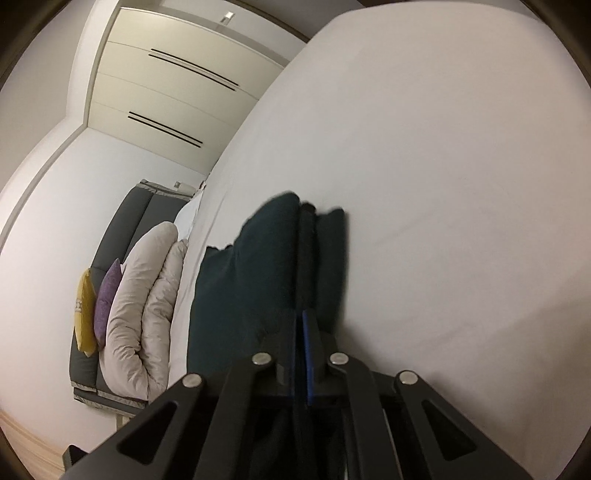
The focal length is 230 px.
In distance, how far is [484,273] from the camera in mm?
66

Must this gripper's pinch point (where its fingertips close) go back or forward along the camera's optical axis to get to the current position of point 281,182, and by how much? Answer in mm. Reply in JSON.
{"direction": "forward", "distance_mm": 148}

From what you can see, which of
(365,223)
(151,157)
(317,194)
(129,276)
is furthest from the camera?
(151,157)

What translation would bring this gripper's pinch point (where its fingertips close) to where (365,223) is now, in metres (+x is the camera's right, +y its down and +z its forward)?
(0.042, -0.057, 0.005)

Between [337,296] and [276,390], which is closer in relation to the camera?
[276,390]

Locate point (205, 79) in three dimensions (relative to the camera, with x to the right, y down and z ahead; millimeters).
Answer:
(-848, -1660, 1518)

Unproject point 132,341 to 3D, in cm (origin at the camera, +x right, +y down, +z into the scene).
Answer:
(-64.9, 33.7, 67.8)

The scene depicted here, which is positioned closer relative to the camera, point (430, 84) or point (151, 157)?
point (430, 84)

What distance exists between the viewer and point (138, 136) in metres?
1.851

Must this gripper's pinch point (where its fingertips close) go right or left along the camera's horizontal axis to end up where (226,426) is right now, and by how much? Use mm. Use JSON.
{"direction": "left", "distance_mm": 19}

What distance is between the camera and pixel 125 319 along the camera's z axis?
70.0 cm

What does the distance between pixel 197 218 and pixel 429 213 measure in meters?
1.262

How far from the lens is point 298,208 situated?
173 mm

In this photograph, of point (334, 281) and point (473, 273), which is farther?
point (334, 281)

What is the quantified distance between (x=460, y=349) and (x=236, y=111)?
2433 mm

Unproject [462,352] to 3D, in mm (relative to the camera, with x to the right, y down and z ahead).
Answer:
(65, 37, 64)

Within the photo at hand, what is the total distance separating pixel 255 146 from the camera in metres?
0.542

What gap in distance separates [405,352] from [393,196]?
3.33 inches

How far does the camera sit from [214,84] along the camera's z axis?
1.579 m

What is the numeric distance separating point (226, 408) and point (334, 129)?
23.8 cm

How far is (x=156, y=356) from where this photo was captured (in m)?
0.714

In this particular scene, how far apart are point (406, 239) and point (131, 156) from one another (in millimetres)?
2859

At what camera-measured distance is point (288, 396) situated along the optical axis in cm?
6.3

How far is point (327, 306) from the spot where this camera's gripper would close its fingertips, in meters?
0.019

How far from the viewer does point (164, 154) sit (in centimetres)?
214.6

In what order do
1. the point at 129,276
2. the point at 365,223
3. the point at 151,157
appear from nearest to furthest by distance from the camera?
the point at 365,223 → the point at 129,276 → the point at 151,157

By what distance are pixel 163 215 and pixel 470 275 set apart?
215.2 cm
